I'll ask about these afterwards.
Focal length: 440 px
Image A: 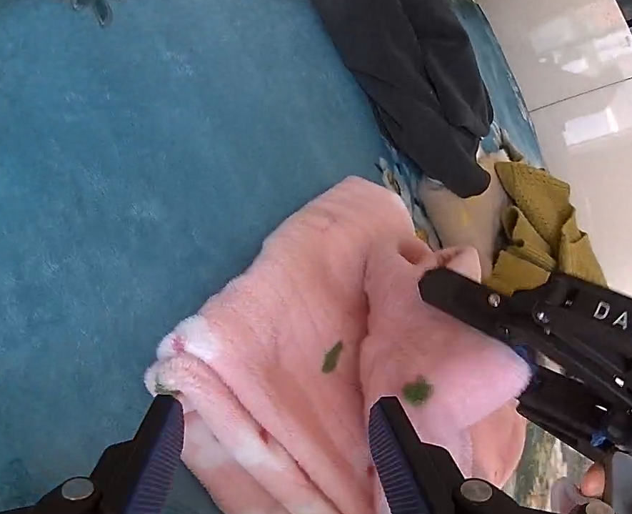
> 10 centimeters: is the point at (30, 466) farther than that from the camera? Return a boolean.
True
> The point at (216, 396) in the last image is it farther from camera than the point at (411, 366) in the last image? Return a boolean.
False
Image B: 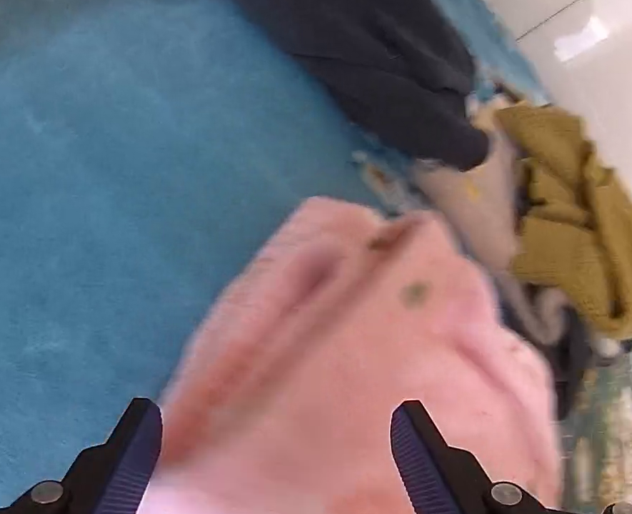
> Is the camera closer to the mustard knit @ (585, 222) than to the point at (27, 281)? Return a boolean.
False
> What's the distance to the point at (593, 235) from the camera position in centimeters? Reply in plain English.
Its depth is about 38.7 centimeters.
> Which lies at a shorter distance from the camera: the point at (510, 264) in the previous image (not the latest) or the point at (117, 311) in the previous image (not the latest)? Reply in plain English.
The point at (117, 311) in the previous image (not the latest) is closest.
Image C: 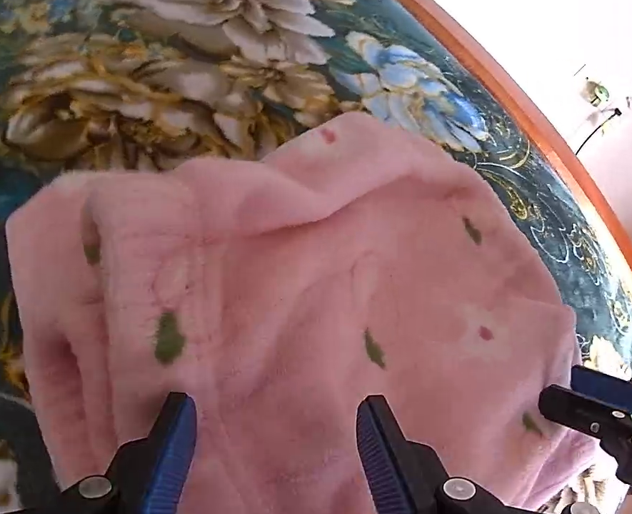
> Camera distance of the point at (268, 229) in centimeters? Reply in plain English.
Somewhere near 16.0 centimeters.
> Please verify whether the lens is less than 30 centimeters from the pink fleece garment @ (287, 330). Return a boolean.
True
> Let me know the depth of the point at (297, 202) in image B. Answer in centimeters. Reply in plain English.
Depth: 28.7 centimeters.
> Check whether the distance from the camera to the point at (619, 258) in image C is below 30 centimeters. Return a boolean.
False
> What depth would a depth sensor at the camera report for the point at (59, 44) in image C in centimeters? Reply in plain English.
27.2 centimeters from the camera.
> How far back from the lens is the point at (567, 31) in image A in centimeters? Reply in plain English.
Somewhere near 131.8 centimeters.
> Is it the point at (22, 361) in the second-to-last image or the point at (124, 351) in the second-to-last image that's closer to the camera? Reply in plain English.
Closer: the point at (22, 361) in the second-to-last image
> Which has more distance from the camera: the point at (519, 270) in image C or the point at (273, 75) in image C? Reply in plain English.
That would be the point at (273, 75) in image C.
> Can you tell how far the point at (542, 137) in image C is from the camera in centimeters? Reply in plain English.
Somewhere near 60.7 centimeters.
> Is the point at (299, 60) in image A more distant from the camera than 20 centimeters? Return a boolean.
True
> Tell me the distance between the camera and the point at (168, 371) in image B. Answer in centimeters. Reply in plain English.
Estimated at 18.6 centimeters.
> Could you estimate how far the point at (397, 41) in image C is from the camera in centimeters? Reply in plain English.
I'd estimate 53.0 centimeters.
